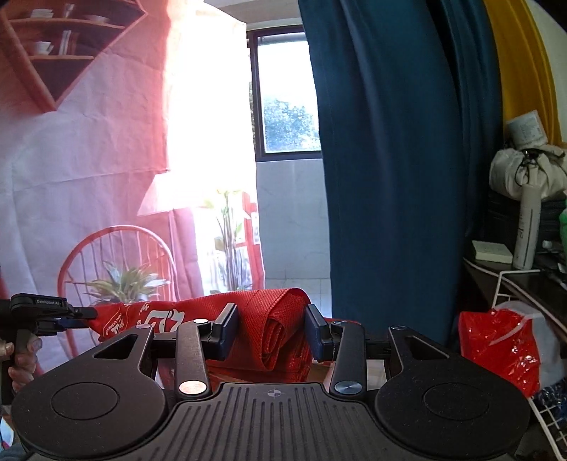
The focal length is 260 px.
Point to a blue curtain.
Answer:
[397,170]

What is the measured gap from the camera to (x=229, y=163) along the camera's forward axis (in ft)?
3.315

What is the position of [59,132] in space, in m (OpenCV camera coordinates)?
(-0.511, -0.281, 0.441)

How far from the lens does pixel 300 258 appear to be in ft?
7.203

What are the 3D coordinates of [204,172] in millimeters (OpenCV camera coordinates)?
(-235, -270, 898)

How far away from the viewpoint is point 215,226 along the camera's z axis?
3.216ft

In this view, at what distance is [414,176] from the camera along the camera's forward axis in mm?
398

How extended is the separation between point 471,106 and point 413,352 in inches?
24.48

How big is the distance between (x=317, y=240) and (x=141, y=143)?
65.39 inches

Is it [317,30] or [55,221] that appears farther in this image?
[55,221]

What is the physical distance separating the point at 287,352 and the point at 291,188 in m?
2.020

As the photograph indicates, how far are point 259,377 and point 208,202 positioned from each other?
87.0 cm

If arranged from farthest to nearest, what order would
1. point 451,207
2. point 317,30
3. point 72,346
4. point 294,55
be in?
1. point 294,55
2. point 72,346
3. point 317,30
4. point 451,207

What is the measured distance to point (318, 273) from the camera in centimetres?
219.1

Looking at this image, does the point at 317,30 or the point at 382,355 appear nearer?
the point at 382,355

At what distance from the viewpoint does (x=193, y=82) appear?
2.556ft

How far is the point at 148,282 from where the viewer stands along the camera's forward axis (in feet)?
2.438

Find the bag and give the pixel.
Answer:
[149, 317]

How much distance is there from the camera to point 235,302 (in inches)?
5.38
